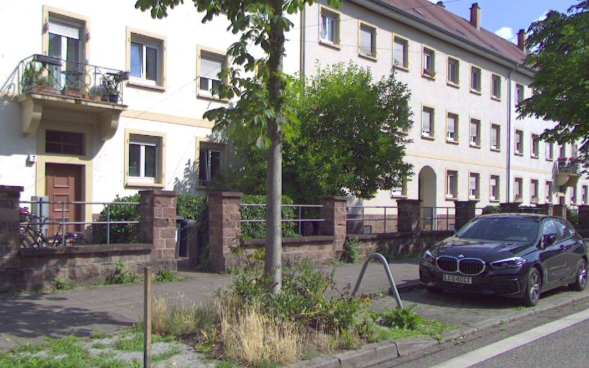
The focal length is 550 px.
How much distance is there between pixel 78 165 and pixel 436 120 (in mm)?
20227

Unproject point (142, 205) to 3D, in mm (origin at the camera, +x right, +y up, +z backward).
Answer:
(-2821, -386, -9900)

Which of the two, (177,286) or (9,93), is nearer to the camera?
(177,286)

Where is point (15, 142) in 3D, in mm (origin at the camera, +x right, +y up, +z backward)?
(-7270, 1070, -13541)

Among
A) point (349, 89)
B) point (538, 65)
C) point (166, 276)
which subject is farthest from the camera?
point (349, 89)

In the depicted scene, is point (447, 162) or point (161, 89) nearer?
point (161, 89)

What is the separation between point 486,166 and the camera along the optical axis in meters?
34.3

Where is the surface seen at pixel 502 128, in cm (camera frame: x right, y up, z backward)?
(1249, 323, -3610)

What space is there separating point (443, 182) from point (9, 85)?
74.9 feet

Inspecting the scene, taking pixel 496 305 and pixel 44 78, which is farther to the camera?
pixel 44 78

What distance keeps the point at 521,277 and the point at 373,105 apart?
9.34m

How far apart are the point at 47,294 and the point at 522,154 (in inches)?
1408

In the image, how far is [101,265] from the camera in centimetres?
877

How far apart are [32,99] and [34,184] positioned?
87.5 inches

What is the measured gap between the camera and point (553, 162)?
42.3m

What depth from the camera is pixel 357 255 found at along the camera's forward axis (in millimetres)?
13974

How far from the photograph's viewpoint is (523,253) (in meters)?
9.37

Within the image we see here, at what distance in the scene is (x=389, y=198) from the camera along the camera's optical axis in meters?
26.6

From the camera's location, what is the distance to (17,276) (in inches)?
303

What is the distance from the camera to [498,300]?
9.82m

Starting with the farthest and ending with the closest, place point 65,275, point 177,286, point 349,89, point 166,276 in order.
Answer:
point 349,89
point 166,276
point 177,286
point 65,275

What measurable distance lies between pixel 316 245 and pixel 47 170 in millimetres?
7572

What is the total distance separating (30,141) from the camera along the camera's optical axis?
45.3 ft
